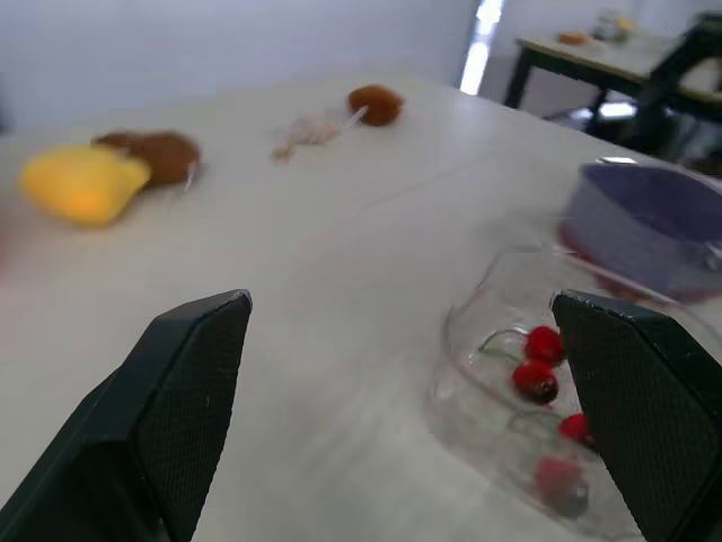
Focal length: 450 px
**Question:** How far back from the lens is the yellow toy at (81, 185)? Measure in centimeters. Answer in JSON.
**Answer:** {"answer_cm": 37.3}

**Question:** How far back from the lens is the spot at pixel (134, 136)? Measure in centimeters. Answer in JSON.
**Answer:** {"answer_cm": 44.3}

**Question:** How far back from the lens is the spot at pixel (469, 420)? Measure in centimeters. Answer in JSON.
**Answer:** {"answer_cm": 27.9}

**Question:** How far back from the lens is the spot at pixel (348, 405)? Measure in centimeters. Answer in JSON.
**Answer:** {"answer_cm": 27.4}

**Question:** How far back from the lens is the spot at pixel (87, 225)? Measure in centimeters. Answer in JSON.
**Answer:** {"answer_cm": 37.3}

